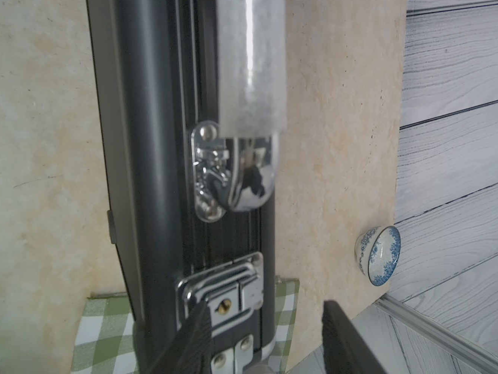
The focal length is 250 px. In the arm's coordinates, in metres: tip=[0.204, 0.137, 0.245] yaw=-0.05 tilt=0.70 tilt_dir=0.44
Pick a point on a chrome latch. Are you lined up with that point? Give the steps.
Chrome latch: pixel (220, 293)
Spot straight below the gripper: (260, 297)
Gap right in the image ≈ -0.016 m
Gap up in the image ≈ 0.007 m
Image right, in the arm's axes = (cos(yaw), sin(yaw)) = (cos(-0.05), sin(-0.05)) = (0.999, -0.050)
Image up, in the arm's axes = (-sin(yaw), cos(yaw)) = (0.050, 0.999)
Move = gap right × image right + gap up × image up = -0.016 × (0.999, -0.050) + 0.007 × (0.050, 0.999) = (-0.016, 0.008) m
Target = tip + move = (0.204, 0.137) + (-0.016, 0.008) = (0.188, 0.145) m
Distance to move = √((-0.016)² + 0.008²) = 0.018 m
Lined up (within 0.02 m)? 0.018 < 0.02, so yes
